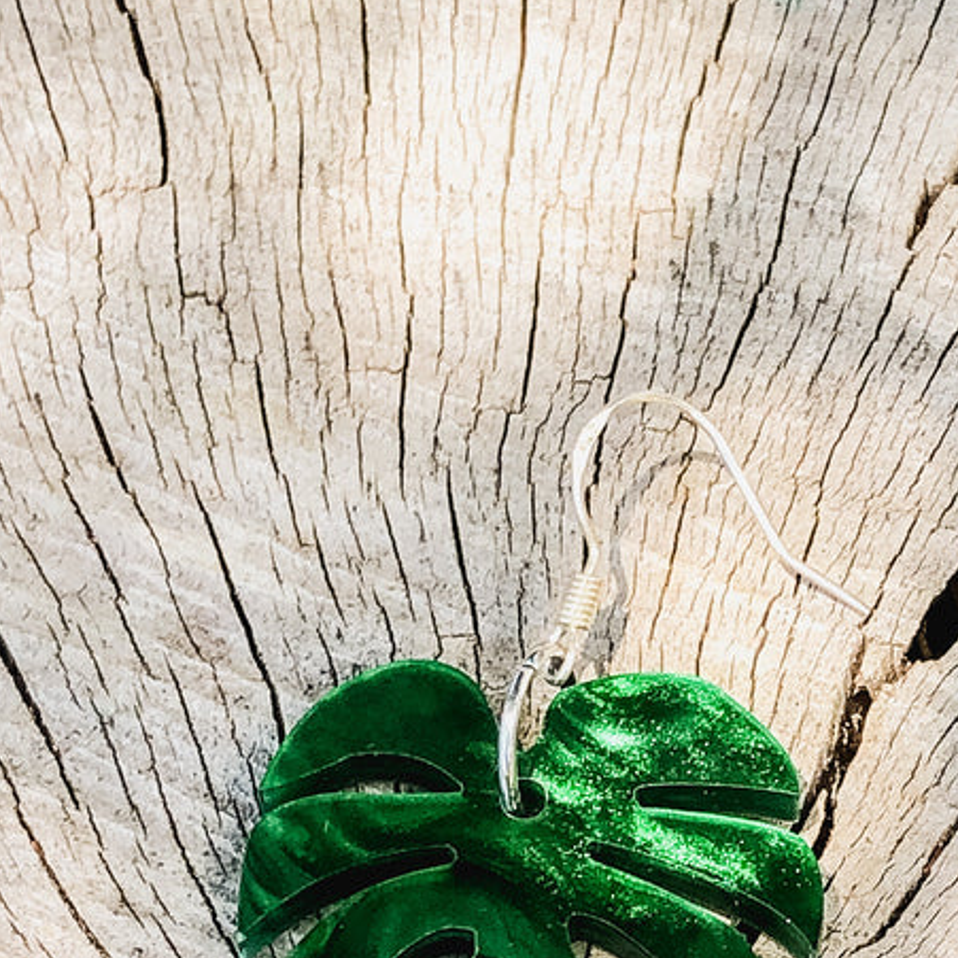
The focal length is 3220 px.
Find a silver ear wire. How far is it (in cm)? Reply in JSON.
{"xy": [600, 578], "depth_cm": 21.3}
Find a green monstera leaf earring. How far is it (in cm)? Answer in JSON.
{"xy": [525, 910], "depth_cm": 20.1}
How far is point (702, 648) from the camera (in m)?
0.216
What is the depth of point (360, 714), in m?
0.203
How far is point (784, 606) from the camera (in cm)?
21.7
